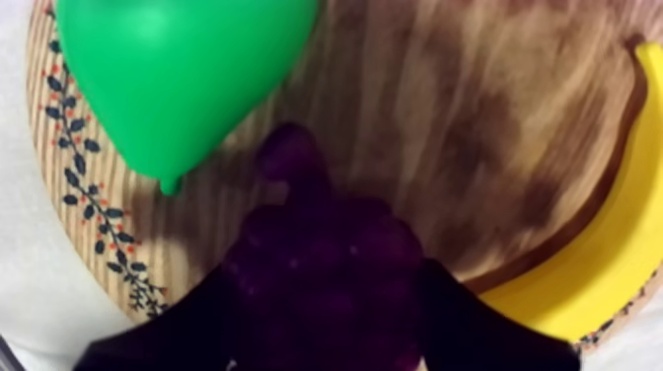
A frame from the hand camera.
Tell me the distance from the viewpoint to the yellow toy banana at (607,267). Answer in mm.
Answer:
111 millimetres
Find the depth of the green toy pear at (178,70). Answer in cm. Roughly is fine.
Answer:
7 centimetres
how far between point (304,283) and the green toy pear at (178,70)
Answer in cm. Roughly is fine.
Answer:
6 centimetres
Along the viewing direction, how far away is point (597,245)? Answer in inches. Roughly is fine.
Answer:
5 inches
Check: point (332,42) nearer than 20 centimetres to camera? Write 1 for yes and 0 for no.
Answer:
1
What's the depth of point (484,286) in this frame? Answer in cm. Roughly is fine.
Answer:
14 centimetres
